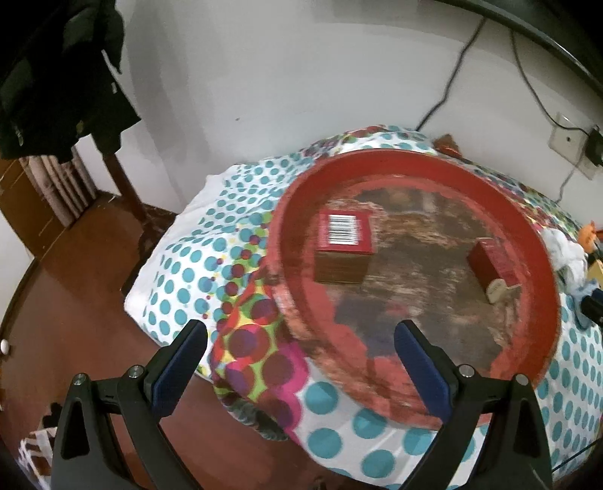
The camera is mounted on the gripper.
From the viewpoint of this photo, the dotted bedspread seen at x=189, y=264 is 352 mm away.
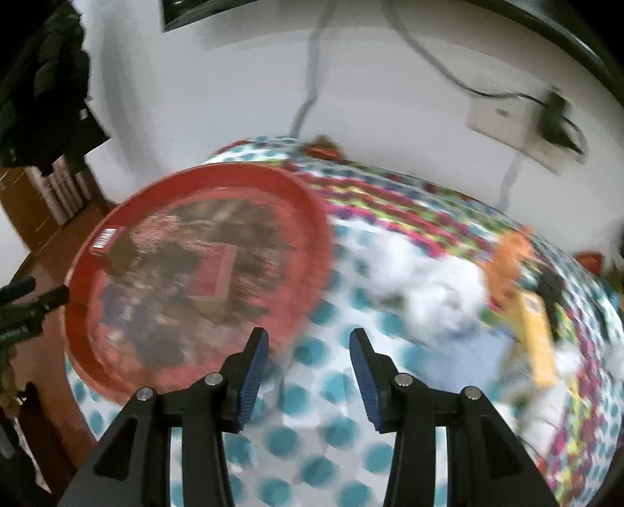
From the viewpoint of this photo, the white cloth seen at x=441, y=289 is 157 mm away.
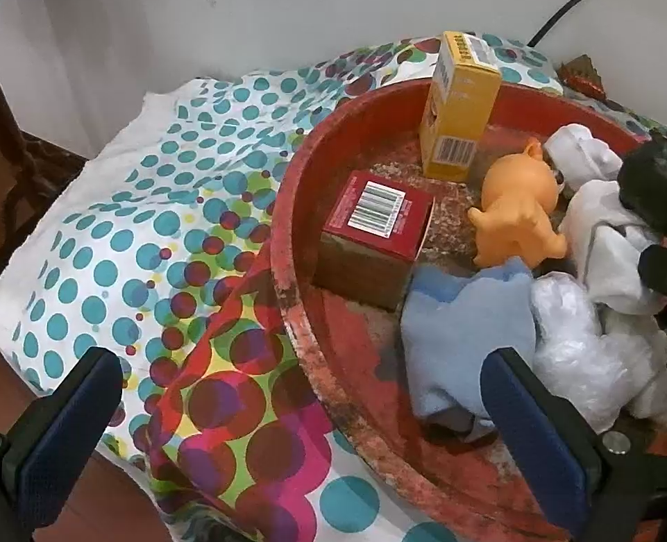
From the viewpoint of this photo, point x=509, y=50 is 366 mm away.
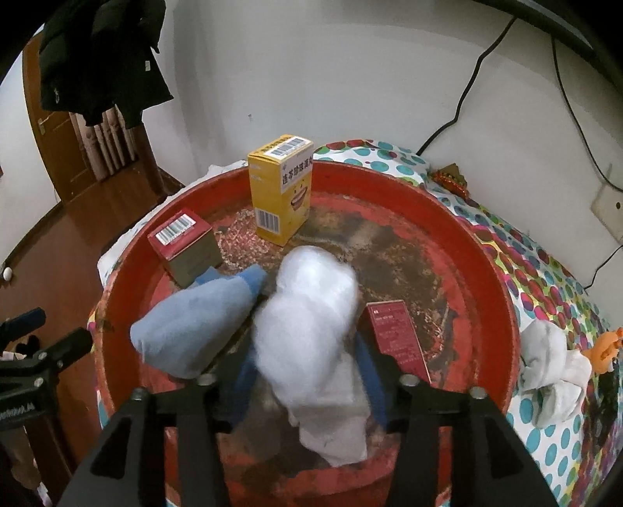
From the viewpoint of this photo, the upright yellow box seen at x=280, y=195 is 173 mm away.
